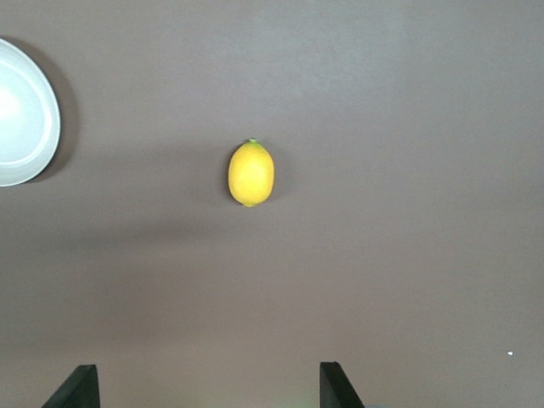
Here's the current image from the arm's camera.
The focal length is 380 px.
Give me the side offset to the lemon, measured from the fingertips.

right by 3.4 cm

what's the forward distance to the lemon from the fingertips along the approach axis

roughly 34.0 cm

up/down in my cam frame to face the lemon

up

